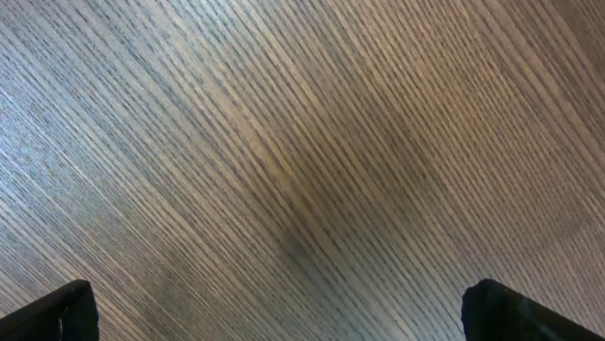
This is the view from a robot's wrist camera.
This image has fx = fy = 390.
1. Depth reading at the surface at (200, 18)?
135 mm
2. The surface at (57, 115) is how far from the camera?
138 mm
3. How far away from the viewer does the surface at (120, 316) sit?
157 mm
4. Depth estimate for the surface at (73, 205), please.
145 mm
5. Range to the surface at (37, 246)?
147 mm
